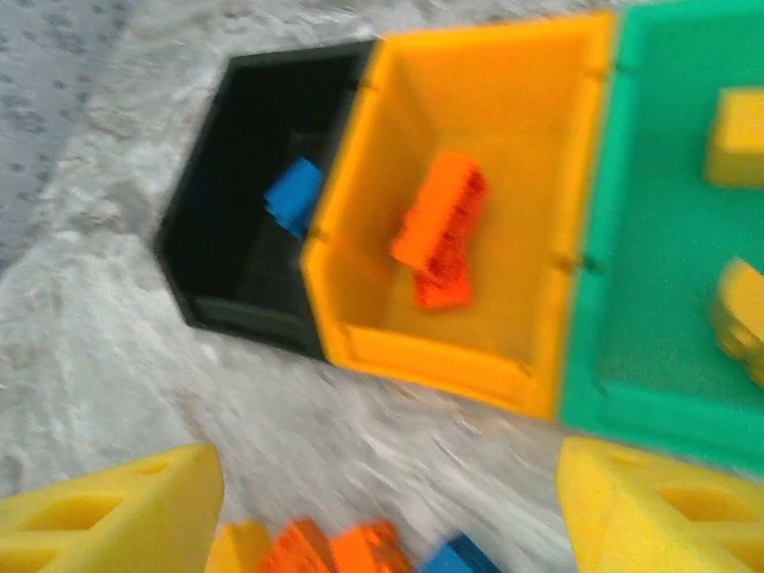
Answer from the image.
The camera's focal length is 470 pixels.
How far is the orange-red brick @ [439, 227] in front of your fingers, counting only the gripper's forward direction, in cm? 15.9 cm
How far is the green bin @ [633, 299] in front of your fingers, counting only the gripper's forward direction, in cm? 13.7 cm
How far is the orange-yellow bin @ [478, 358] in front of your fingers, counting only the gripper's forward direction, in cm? 10.8 cm
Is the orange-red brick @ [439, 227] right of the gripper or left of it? Right
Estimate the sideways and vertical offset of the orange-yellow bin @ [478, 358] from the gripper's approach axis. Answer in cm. Right by 4.2 cm, down by 4.8 cm
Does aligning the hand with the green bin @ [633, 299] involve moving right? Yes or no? Yes
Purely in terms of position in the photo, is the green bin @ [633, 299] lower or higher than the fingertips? Higher
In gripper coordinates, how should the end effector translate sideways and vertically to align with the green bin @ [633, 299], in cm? Right by 12.4 cm, down by 3.2 cm
